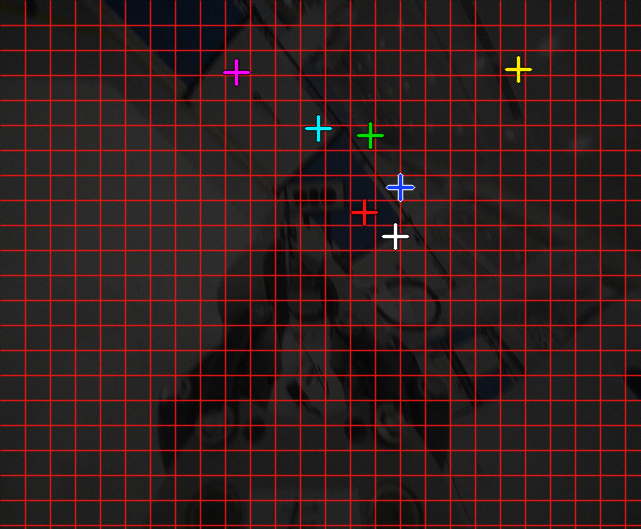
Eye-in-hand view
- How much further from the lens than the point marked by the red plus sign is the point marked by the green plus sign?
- 8.20 m
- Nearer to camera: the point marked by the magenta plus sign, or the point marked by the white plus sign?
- the point marked by the magenta plus sign
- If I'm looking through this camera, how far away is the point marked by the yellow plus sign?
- 5.93 m
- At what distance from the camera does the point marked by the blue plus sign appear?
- 9.72 m
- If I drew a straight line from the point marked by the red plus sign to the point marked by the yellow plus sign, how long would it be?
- 7.37 m
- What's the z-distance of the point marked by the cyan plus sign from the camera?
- 2.65 m
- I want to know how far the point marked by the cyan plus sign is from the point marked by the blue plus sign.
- 8.06 m
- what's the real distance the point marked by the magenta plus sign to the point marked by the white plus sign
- 2.66 m
